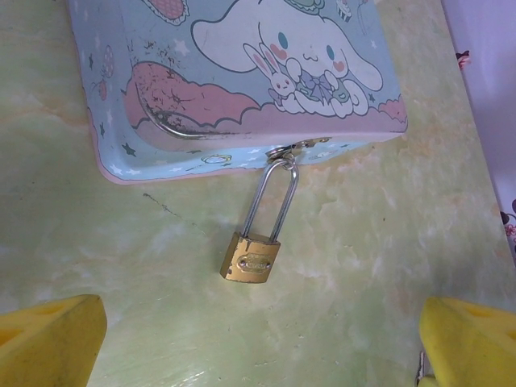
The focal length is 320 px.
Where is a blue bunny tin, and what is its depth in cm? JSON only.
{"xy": [242, 81], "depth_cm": 12.3}
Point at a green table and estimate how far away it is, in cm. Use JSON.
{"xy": [363, 242], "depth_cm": 27.0}
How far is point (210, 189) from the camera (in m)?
0.190
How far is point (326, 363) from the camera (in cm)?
21.5
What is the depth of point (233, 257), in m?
0.171
